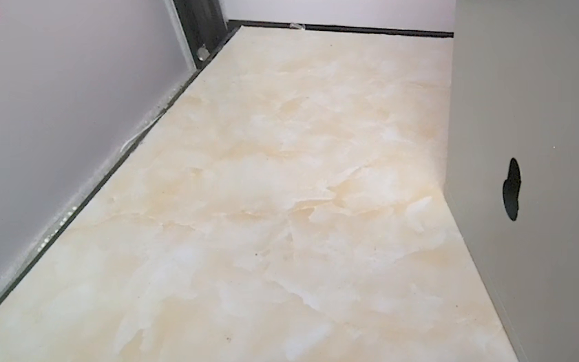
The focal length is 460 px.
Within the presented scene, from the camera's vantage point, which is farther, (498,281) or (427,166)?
(427,166)

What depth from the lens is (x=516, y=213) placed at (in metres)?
0.157

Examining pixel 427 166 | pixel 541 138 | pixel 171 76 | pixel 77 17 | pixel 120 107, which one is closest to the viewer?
pixel 541 138

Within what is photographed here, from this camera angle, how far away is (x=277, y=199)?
0.279 m

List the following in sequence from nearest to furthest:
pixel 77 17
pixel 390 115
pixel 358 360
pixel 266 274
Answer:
1. pixel 358 360
2. pixel 266 274
3. pixel 390 115
4. pixel 77 17

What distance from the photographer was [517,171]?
152 mm

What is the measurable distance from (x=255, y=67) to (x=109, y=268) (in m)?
0.200

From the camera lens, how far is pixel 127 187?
313 millimetres

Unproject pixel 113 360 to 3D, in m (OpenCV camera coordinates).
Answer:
(-0.075, 0.076, 0.221)

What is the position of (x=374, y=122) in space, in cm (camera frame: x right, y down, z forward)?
(6.1, -3.7, 32.0)

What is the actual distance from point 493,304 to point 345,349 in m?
0.071

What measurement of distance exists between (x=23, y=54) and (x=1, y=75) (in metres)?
0.021

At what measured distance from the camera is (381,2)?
17.09 inches

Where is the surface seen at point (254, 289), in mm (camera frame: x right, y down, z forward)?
(-15, 50, 234)

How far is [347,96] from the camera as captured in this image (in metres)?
0.348

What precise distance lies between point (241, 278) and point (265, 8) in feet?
1.035

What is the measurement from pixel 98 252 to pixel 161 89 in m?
0.223

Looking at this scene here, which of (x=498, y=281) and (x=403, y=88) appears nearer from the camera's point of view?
(x=498, y=281)

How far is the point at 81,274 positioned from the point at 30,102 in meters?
0.145

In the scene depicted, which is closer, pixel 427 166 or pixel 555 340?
pixel 555 340

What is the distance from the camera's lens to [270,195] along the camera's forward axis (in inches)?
11.14

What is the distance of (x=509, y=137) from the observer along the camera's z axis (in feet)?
0.508

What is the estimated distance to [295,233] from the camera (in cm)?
25.6
